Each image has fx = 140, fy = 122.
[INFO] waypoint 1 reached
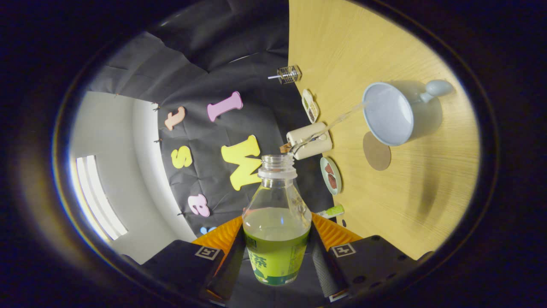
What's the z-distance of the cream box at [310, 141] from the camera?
535 mm.

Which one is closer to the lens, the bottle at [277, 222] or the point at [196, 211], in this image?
The bottle at [277, 222].

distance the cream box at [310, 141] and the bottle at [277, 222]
479 mm.

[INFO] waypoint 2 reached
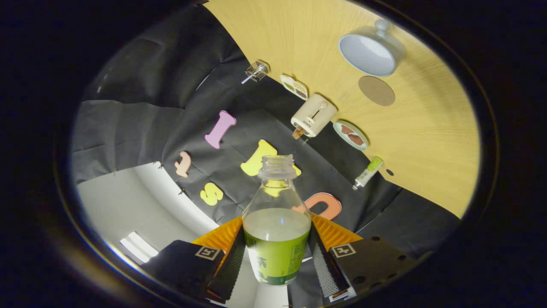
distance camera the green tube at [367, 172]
550 mm.

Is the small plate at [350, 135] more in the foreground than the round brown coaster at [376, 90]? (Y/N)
N.

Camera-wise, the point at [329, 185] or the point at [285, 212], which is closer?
The point at [285, 212].

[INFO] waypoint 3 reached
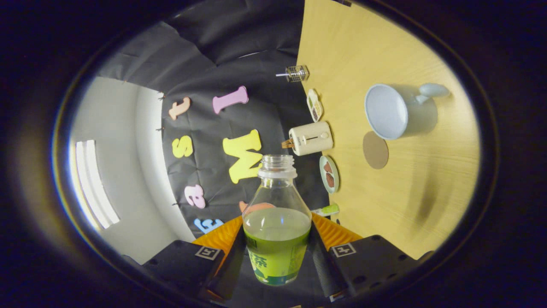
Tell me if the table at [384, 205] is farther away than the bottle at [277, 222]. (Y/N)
Y.

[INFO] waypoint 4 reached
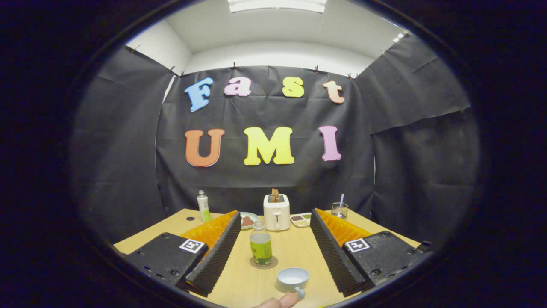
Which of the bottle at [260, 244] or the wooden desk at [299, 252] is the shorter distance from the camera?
The bottle.

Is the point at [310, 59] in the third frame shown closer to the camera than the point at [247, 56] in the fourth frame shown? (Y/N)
Y.

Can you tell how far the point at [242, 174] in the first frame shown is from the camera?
902 mm.

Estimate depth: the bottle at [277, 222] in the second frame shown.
91 mm.

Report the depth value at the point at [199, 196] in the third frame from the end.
1104 mm.

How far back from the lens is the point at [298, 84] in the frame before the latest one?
816 mm.

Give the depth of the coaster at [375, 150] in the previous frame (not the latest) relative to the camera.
314 mm.

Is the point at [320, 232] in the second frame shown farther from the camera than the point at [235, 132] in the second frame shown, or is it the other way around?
The point at [235, 132] in the second frame shown.

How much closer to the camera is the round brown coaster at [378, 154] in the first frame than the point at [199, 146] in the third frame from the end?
697 mm.

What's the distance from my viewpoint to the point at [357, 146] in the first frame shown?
412 mm.

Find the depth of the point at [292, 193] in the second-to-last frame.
110 mm.

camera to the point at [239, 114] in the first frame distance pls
869 mm.

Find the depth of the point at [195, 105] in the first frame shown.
912 mm.

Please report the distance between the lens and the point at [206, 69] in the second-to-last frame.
851 mm.

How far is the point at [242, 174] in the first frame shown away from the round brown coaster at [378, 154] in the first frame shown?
805 mm.

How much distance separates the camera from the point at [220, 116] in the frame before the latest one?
910 mm.

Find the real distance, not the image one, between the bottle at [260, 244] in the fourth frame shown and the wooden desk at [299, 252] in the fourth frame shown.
208 mm.

